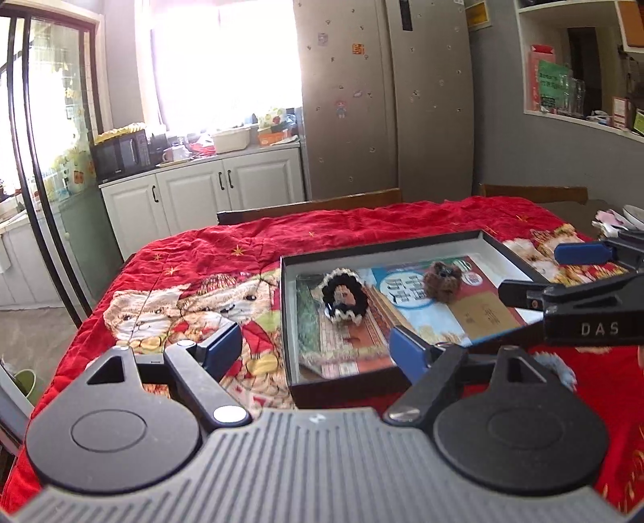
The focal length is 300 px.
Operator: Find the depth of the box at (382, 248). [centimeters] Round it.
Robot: 42 cm
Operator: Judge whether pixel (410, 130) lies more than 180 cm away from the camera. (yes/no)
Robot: No
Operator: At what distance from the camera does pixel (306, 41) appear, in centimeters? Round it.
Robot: 108 cm
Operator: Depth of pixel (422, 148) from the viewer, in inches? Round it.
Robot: 54 in
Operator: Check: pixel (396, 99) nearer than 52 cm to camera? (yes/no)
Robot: No
